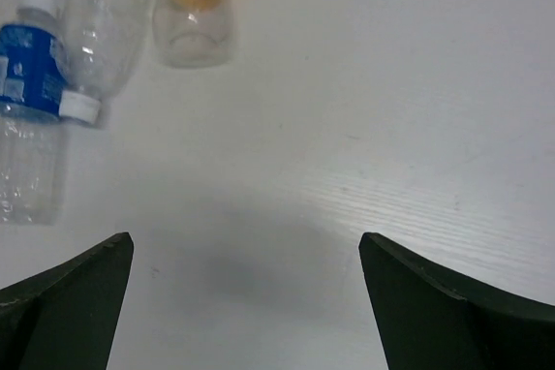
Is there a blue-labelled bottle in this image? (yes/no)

yes

